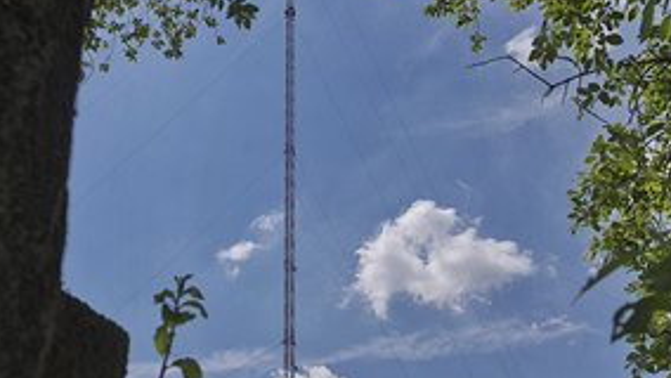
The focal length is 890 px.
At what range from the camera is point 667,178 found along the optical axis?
20.8 feet

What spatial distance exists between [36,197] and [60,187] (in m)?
0.06

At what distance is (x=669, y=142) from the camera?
7044 mm

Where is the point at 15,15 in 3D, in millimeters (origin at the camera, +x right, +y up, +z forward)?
(-383, 206, 1060)

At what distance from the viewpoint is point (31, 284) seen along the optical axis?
100 cm

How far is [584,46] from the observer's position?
7.27 m

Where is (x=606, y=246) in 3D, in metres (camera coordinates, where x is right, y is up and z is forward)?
(2.22, -0.48, 7.45)

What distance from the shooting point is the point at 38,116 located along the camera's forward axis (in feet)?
3.51

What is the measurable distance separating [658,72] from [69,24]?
6.71 metres

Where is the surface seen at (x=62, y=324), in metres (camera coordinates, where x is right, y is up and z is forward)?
(-0.36, -0.18, 1.14)

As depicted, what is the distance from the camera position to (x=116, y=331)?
131 cm

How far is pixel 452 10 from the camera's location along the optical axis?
1041 cm

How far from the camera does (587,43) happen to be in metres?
7.24

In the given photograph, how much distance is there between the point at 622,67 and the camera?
6.78 meters
